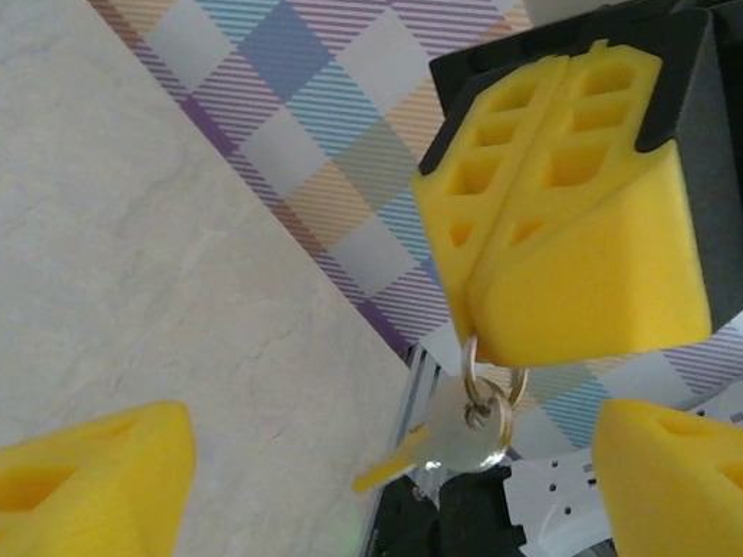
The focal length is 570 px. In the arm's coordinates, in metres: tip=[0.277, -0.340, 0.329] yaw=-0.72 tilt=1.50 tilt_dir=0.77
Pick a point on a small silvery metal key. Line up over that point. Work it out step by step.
Small silvery metal key: at (467, 438)
Going straight down, the gripper lands at: (393, 430)
Offset right in the picture ~ 0.002 m
Offset up in the picture ~ -0.007 m
Picture right, in the arm's axes = (cos(yaw), sin(yaw)) = (cos(-0.72), sin(-0.72)) = (0.752, -0.659)
Picture up, in the arm's axes = (-sin(yaw), cos(yaw)) = (0.659, 0.752)
Move = offset right * picture right + offset up * picture up = 0.002 * (0.752, -0.659) + (-0.007) * (0.659, 0.752) = (-0.003, -0.007) m
Target = tip + move = (0.277, -0.340) + (-0.003, -0.007) = (0.274, -0.347) m
Distance to move = sqrt((-0.003)**2 + (-0.007)**2) = 0.008 m
Lined up already (within 0.02 m)? 0.008 < 0.02, so yes
